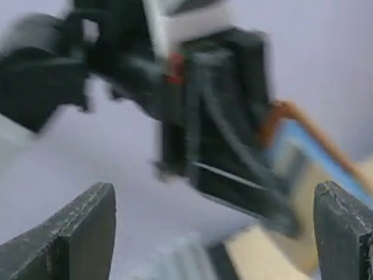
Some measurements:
Q: Under 500 mm from the camera, the holder near (316, 155)?
A: Yep.
Q: Under 2000 mm from the camera, point (156, 189)?
A: Yep.
Q: Under 200 mm from the camera, point (55, 22)?
A: Nope.
Q: Under 800 mm from the camera, point (18, 28)?
A: Yep.
Q: Under 370 mm from the camera, point (10, 2)?
A: Nope.
Q: Under 300 mm from the camera, point (330, 268)?
A: Yep.
Q: From this vantage point, how far off is point (259, 233)?
A: ~847 mm.
Q: Find the distance between point (253, 181) and the camera.
A: ~317 mm.
